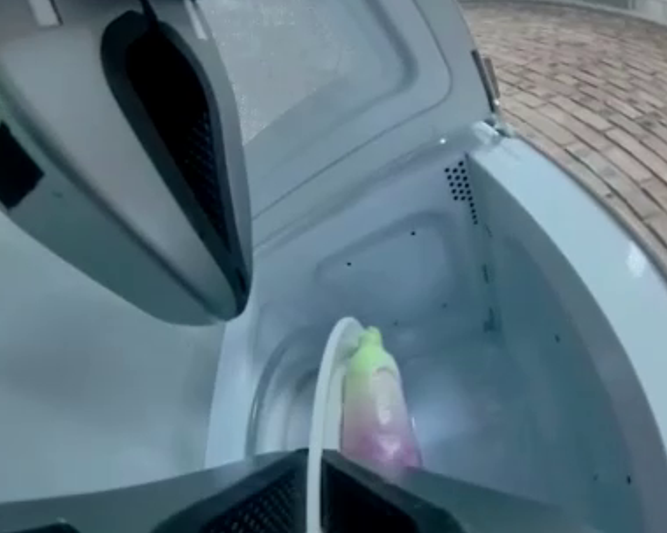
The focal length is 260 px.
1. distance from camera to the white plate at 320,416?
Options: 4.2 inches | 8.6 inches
4.2 inches
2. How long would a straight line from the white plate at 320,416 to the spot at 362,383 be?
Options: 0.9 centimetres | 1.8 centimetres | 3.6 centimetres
3.6 centimetres
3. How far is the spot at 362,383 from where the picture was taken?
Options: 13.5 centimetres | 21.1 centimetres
13.5 centimetres
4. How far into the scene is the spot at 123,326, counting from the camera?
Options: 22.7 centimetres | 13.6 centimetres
13.6 centimetres
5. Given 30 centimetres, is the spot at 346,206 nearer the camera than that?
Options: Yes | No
Yes
